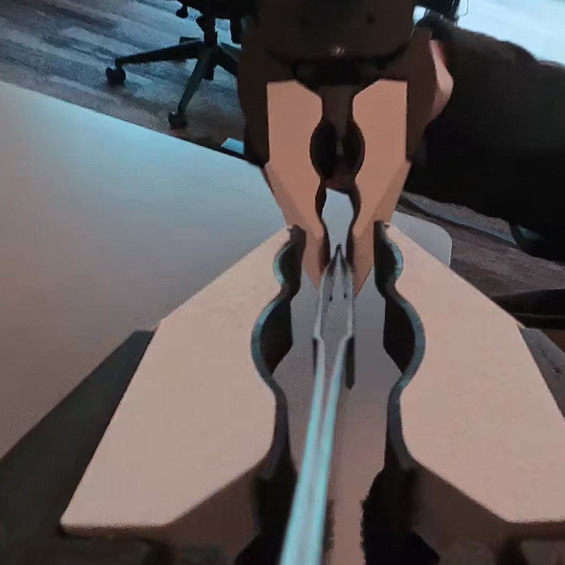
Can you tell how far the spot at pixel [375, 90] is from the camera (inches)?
9.0 inches
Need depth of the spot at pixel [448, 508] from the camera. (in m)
0.066 meters
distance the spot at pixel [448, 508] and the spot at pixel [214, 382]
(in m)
0.040 meters
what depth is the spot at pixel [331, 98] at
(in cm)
25.0 centimeters
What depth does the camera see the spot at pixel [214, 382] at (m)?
0.086 meters
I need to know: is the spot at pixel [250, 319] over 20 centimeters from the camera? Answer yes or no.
no
